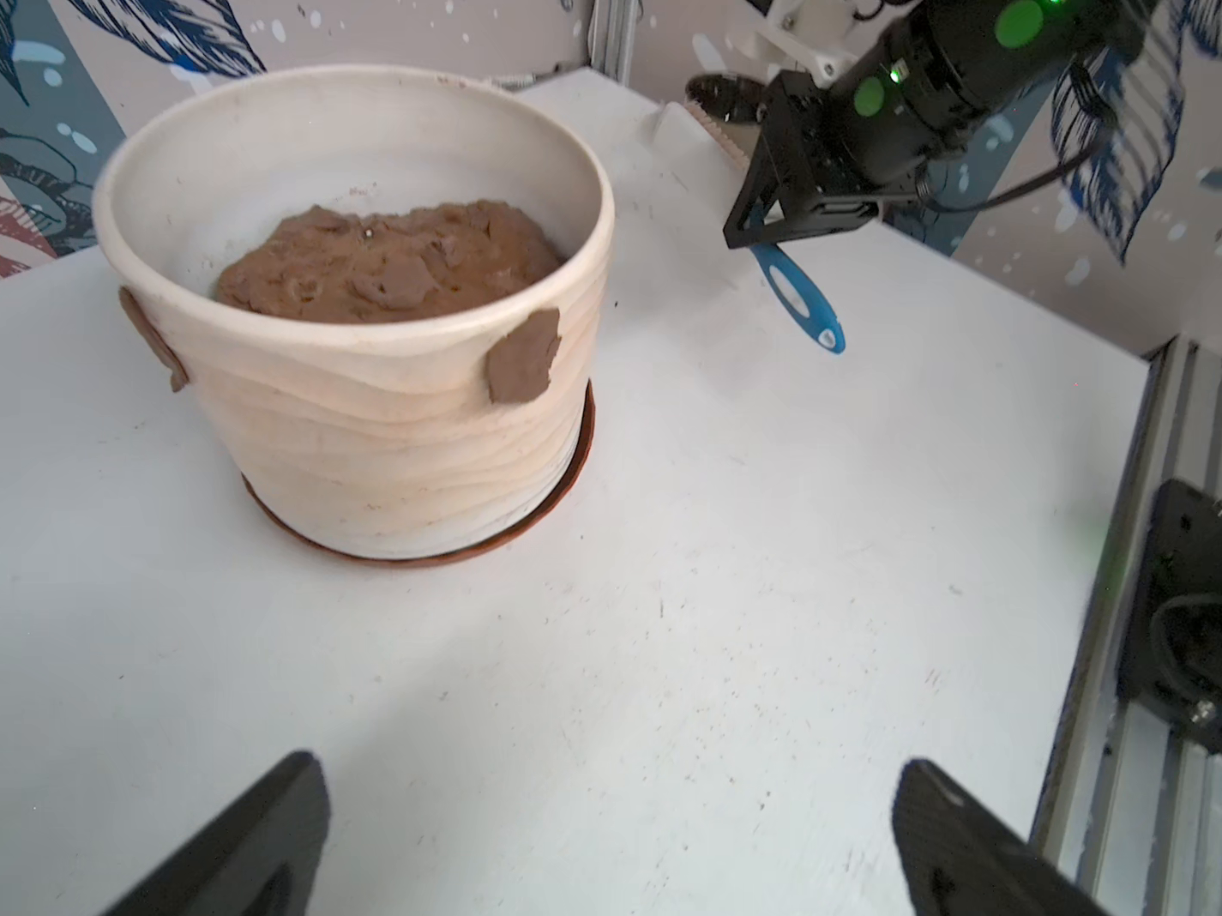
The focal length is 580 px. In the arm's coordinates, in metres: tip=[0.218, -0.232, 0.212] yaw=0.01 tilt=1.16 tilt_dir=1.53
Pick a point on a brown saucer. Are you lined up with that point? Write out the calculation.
Brown saucer: at (519, 527)
Where the gripper would land if it went straight down: (555, 895)
Offset right in the picture: about -0.032 m
Offset up in the picture: about 0.157 m
Picture right, in the arm's axes = (cos(yaw), sin(yaw)) = (cos(0.01), sin(0.01)) = (1.000, 0.010)
Picture up, in the arm's axes = (-sin(yaw), cos(yaw)) = (-0.010, 1.000)
Move = offset right * picture right + offset up * picture up = -0.032 * (1.000, 0.010) + 0.157 * (-0.010, 1.000) = (-0.034, 0.157) m
Goal = tip + move = (0.218, -0.232) + (-0.034, 0.157) = (0.184, -0.075) m
Length of the move = sqrt((-0.034)^2 + 0.157^2) = 0.161 m
Lined up (within 0.02 m)? 0.161 >= 0.02, so no
